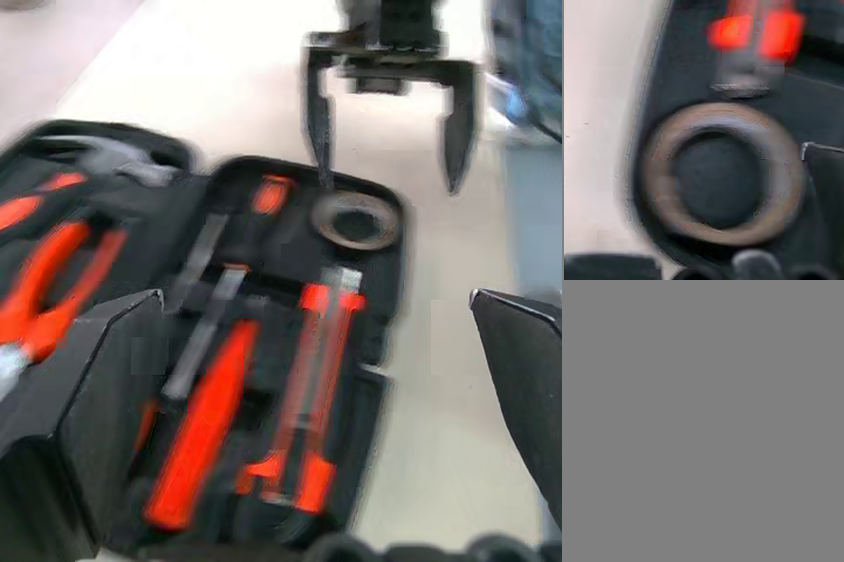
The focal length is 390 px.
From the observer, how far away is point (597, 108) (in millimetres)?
167

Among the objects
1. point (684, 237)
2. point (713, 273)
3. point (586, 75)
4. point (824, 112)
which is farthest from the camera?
point (586, 75)

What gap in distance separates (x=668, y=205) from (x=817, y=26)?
0.318ft

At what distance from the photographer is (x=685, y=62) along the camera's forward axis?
0.492ft

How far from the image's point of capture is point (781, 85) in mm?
154

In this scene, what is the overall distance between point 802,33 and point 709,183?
0.076 meters

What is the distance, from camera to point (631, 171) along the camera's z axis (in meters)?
0.129

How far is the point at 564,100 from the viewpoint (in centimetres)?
16.7

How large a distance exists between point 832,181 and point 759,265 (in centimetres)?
4.6

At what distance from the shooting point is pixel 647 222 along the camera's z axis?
0.125 meters

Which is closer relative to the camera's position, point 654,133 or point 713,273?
point 713,273

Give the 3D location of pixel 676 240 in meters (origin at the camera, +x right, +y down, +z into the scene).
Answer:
(-0.009, 0.032, 0.125)

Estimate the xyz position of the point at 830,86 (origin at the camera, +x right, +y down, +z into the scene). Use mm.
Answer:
(48, -20, 155)

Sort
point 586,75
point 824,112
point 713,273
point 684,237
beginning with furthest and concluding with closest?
point 586,75 → point 824,112 → point 684,237 → point 713,273

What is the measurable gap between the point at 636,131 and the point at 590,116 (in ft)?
0.133

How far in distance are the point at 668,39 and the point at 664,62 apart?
1.0 centimetres

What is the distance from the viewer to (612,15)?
18.5 cm

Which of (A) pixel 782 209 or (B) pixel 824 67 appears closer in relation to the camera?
(A) pixel 782 209

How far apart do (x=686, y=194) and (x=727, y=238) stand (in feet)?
0.069

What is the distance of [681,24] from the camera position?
15.4 cm

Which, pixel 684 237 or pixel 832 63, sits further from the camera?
pixel 832 63

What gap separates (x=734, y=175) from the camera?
0.140 m

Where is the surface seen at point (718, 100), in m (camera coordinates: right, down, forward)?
(0.005, -0.015, 0.149)
